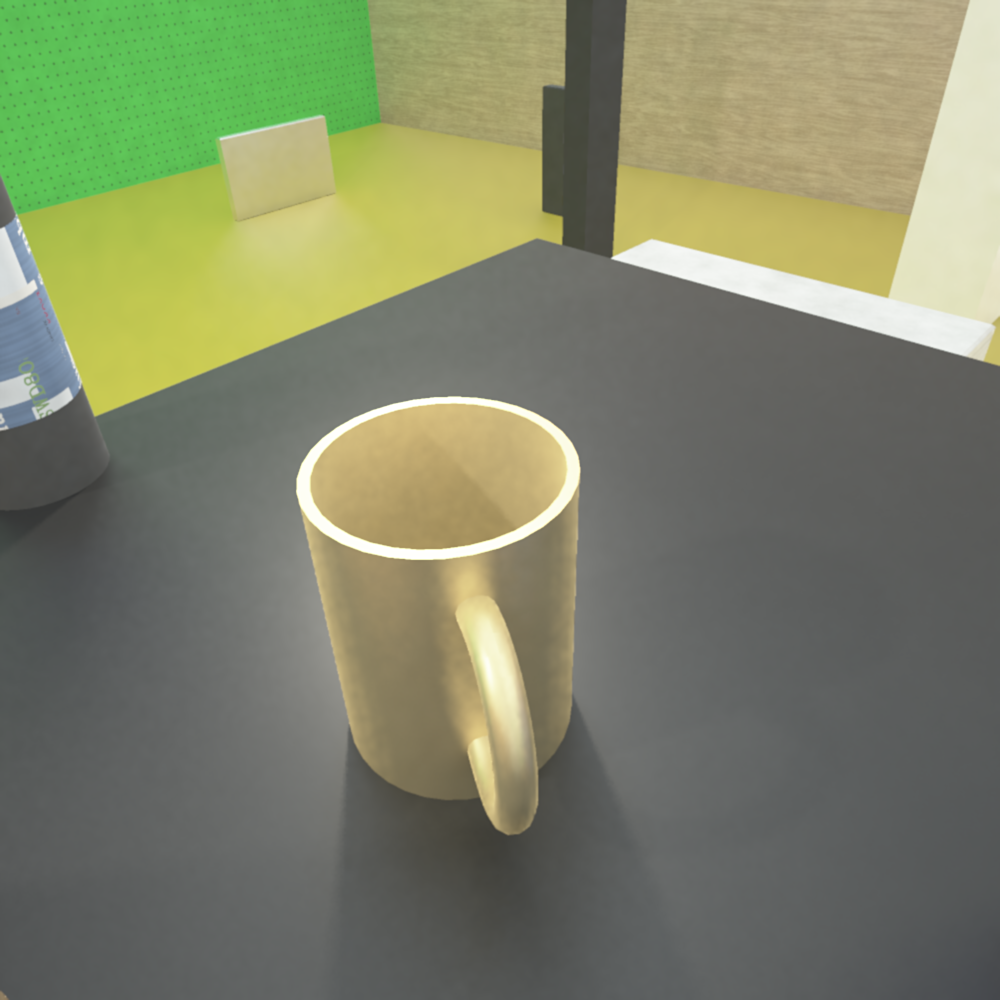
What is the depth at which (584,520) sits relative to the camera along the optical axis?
335 millimetres

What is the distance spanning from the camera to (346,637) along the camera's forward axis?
206 millimetres

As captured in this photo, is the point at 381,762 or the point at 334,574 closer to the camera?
the point at 334,574

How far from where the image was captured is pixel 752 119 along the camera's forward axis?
3.106 metres

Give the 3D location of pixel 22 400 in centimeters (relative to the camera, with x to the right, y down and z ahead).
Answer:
(-19.7, -4.1, 33.0)

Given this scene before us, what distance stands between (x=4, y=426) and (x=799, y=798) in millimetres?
330

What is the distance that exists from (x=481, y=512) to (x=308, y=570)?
0.095 m

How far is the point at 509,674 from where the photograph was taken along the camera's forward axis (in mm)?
169

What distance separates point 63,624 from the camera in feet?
0.968

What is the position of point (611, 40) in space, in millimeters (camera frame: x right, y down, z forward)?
(293, -1208, 2096)

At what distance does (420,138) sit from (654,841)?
14.321 feet

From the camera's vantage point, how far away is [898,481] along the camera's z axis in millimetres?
350

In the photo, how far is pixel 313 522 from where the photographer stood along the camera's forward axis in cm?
18.9

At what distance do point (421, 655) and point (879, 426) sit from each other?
0.946 ft

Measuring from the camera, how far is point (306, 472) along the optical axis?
20.5 centimetres

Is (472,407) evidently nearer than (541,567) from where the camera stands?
No

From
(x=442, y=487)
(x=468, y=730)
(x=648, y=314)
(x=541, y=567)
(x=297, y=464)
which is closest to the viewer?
(x=541, y=567)
